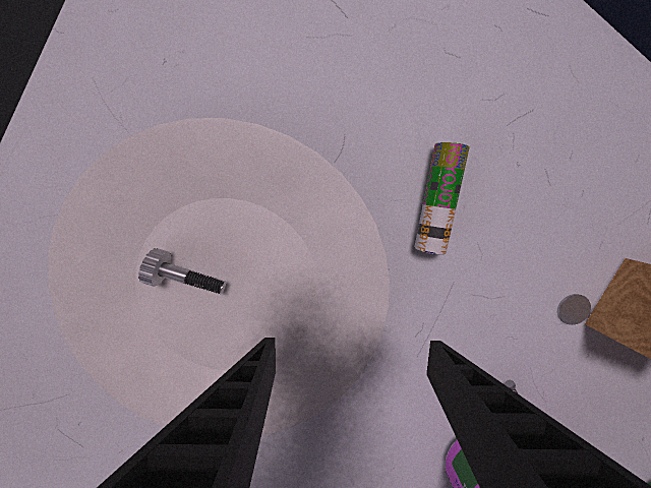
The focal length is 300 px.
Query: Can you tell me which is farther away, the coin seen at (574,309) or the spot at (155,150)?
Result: The coin seen at (574,309) is further away.
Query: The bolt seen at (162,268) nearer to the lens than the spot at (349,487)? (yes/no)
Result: Yes.
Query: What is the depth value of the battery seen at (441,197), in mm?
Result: About 187 millimeters.
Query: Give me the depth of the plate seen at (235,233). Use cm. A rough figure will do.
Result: Close to 20 centimeters.
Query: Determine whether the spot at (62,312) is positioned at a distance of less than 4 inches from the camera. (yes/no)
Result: No.
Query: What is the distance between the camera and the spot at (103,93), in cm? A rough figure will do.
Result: The spot at (103,93) sits about 19 centimeters away.
